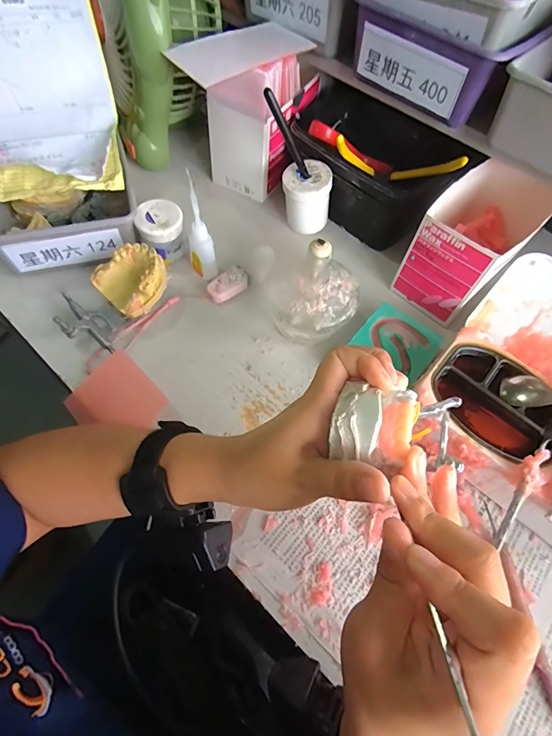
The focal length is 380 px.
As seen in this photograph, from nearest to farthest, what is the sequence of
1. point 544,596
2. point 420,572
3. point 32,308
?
point 420,572
point 544,596
point 32,308

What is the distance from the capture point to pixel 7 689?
220 millimetres

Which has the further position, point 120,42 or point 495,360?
point 120,42

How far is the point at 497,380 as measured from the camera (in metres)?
0.340

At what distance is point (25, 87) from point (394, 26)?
38.7 cm

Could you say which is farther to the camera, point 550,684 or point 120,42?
point 120,42

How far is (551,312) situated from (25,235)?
1.690 ft

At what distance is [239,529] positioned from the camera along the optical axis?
0.304 metres

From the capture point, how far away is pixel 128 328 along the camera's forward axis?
382mm

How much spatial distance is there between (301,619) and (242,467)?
0.145 metres

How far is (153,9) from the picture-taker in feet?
1.230

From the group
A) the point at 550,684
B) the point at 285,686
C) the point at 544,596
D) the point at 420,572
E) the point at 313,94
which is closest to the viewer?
the point at 420,572

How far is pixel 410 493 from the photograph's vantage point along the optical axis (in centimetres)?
17.1

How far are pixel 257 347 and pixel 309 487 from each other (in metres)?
0.212

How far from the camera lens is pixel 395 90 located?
0.394 metres

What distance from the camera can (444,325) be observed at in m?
0.419

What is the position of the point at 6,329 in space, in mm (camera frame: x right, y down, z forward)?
(-846, -122, 1181)

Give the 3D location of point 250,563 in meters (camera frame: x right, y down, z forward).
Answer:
(-0.020, 0.152, 0.291)

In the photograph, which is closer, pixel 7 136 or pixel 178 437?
pixel 178 437

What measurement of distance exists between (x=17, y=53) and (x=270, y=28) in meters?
0.284

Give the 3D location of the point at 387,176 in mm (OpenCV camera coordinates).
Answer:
(144, -249, 486)

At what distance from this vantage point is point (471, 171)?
1.332 ft

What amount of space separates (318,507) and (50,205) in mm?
432
